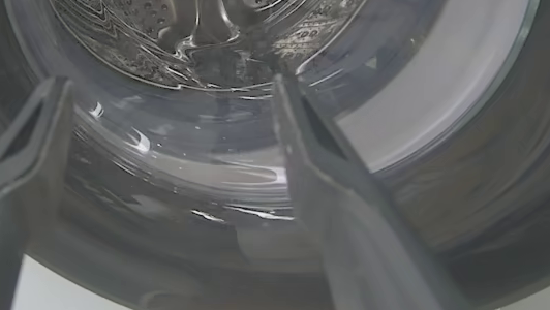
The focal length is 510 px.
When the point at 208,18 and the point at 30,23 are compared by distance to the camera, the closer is the point at 30,23.
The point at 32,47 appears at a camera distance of 34.4 cm.
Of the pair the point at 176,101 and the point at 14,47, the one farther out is the point at 176,101.
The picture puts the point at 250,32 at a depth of 41.6 cm.
